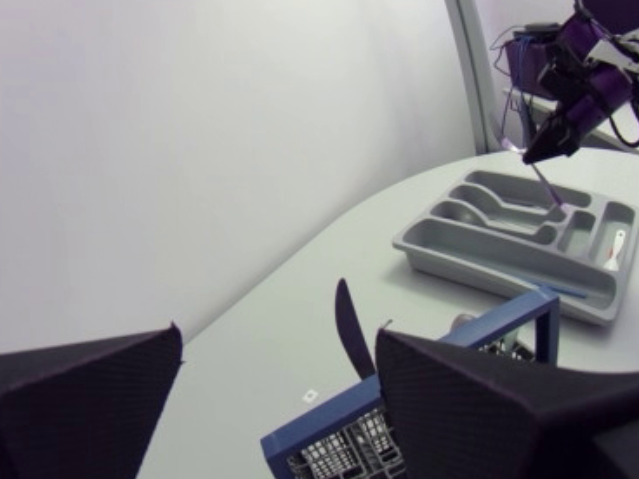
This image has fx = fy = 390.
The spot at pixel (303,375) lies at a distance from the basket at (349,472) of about 25.2 cm.
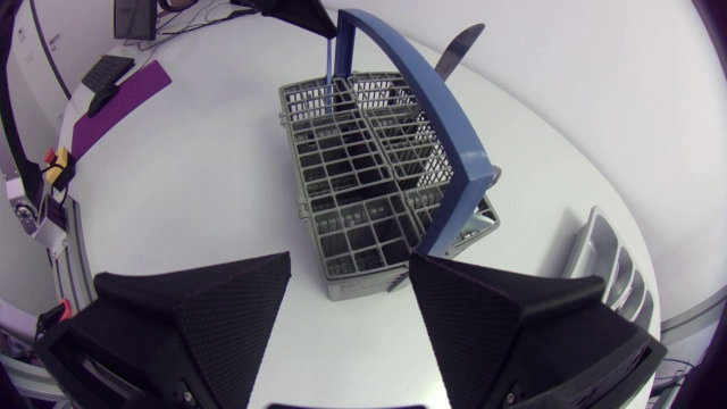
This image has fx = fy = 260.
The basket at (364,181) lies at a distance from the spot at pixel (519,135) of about 40.5 cm.
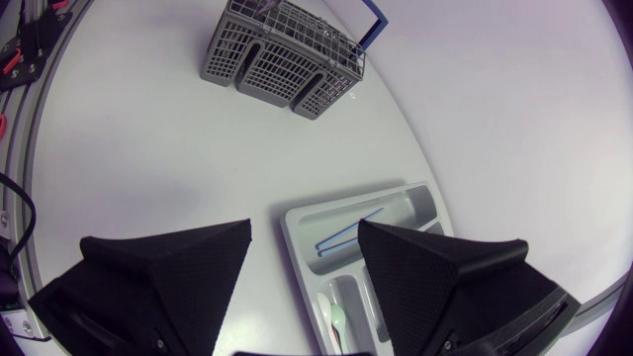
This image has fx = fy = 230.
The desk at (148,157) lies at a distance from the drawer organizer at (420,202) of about 49.8 cm.
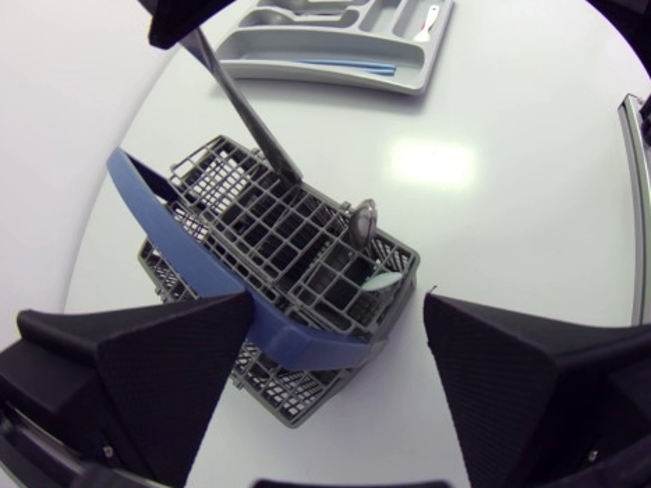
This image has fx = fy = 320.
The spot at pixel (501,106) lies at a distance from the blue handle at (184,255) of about 38.9 cm.
